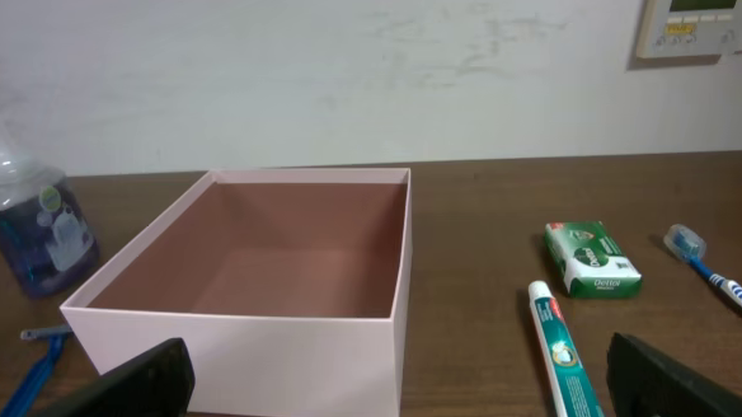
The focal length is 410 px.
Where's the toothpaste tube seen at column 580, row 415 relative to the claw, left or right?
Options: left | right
right

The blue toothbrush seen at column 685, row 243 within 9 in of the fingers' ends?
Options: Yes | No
No

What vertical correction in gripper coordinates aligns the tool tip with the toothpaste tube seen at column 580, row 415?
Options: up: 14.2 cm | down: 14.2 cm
down: 14.2 cm

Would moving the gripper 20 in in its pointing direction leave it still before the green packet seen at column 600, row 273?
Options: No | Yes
No

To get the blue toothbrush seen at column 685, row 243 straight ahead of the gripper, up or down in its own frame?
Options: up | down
down

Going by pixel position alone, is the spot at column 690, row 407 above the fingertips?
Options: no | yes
no

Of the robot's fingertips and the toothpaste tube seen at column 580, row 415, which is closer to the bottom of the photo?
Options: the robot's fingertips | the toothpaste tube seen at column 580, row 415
the toothpaste tube seen at column 580, row 415

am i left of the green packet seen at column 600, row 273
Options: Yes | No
Yes

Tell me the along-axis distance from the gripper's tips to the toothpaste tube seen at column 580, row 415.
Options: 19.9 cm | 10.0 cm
10.0 cm

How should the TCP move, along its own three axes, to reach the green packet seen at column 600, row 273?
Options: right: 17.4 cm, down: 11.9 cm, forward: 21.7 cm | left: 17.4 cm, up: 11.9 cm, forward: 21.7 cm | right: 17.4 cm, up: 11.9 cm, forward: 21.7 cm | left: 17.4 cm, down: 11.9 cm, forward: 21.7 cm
right: 17.4 cm, down: 11.9 cm, forward: 21.7 cm

